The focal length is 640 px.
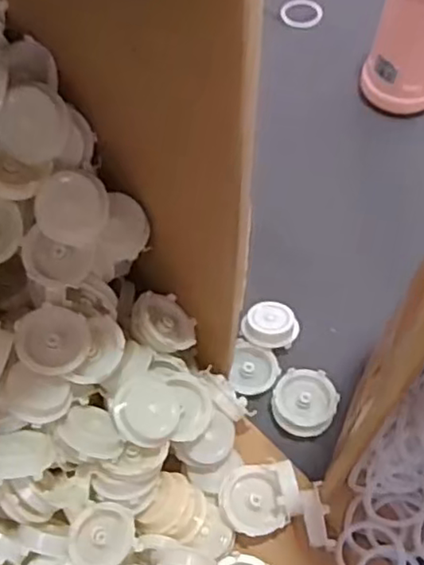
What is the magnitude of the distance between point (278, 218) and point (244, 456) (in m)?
0.363

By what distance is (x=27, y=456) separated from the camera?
18.18 inches

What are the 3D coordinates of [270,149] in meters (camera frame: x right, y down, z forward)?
(0.076, -0.173, 0.888)

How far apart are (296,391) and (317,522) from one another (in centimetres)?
14.3

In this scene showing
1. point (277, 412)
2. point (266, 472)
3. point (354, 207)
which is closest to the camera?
point (266, 472)

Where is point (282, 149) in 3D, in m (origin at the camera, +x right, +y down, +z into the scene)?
(0.091, -0.172, 0.885)

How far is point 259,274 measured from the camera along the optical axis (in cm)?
84.2

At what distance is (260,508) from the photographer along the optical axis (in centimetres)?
54.5

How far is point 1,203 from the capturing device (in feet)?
1.665

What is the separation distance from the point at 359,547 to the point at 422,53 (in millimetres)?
554

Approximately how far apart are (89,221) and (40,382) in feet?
0.433

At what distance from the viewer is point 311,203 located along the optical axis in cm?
84.3

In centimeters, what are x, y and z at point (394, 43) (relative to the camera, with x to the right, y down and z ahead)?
(20.8, -27.1, 79.9)

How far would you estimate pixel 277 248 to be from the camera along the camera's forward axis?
85.0cm

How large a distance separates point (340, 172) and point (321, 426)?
14.35 inches

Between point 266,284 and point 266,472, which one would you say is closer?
point 266,472

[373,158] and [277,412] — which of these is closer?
[277,412]

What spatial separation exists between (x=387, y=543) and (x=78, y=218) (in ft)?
1.253

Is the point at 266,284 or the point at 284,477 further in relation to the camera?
the point at 266,284

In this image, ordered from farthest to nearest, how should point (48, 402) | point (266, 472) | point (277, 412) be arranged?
point (277, 412)
point (266, 472)
point (48, 402)

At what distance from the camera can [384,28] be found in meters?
0.814

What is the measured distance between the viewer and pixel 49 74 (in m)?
0.503

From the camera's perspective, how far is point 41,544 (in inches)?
19.08
